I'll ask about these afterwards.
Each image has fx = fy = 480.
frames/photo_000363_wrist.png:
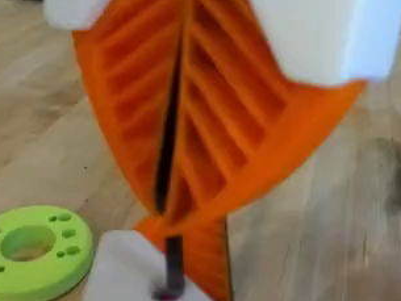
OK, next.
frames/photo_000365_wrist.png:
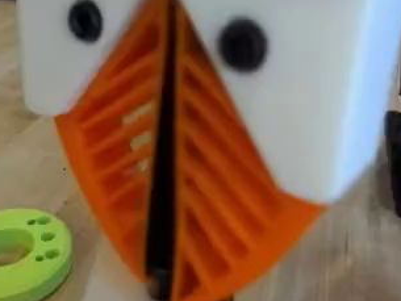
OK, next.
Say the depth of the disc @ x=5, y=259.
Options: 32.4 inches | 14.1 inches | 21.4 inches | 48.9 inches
14.1 inches
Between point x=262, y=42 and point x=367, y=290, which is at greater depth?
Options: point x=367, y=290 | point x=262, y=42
point x=367, y=290
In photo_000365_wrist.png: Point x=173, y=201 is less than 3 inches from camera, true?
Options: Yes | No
No
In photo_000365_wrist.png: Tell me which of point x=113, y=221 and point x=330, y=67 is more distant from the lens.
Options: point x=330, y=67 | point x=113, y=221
point x=113, y=221
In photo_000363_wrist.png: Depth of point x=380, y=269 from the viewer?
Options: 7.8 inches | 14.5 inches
14.5 inches
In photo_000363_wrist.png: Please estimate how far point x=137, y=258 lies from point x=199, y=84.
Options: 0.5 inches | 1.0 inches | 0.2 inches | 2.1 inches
2.1 inches
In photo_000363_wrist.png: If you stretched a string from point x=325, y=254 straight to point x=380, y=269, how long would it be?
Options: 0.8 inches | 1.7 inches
1.7 inches
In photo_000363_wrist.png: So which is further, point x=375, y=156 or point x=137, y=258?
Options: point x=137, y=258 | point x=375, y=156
point x=375, y=156
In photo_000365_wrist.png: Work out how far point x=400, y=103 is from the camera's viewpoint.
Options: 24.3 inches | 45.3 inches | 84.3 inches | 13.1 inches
24.3 inches
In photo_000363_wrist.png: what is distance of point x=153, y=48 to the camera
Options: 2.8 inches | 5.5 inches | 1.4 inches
5.5 inches
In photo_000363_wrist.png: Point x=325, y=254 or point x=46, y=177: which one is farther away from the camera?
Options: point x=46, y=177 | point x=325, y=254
point x=46, y=177
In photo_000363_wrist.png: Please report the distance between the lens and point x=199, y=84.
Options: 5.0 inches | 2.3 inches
5.0 inches
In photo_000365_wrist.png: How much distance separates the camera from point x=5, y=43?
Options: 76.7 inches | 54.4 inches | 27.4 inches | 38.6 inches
27.4 inches
